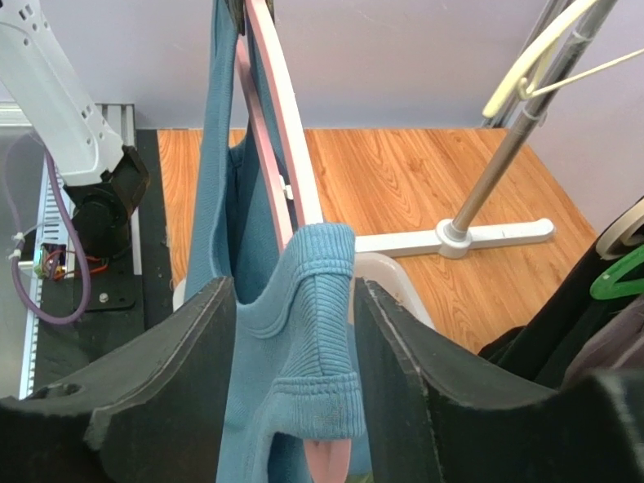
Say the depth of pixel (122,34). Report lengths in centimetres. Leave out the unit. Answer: 77.6
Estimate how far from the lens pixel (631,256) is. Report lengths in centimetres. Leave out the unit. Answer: 28.6
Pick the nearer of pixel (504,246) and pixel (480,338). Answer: pixel (480,338)
